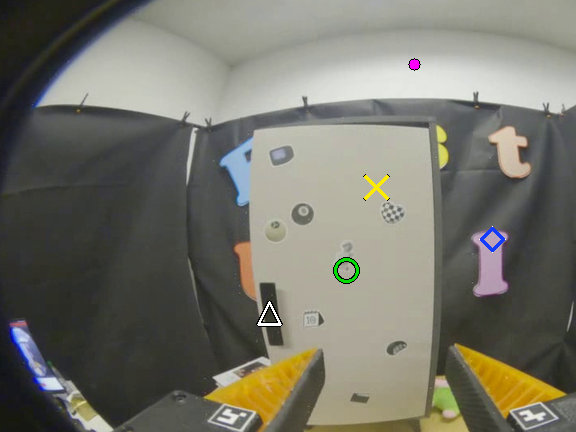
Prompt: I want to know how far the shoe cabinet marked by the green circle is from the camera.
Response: The depth of the shoe cabinet marked by the green circle is 42.2 cm.

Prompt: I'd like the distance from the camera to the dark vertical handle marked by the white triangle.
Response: The depth at the dark vertical handle marked by the white triangle is 44.3 cm.

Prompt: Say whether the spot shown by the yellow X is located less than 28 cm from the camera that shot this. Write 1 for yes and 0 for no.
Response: 0

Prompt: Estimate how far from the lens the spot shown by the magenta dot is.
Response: In camera coordinates, the spot shown by the magenta dot has a depth of 104.8 cm.

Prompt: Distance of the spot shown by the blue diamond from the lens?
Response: Measured from the camera, the spot shown by the blue diamond is 77.3 cm away.

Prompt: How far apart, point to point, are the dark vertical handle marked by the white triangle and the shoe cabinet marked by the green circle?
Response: The dark vertical handle marked by the white triangle and the shoe cabinet marked by the green circle sit about 16.8 cm from each other.

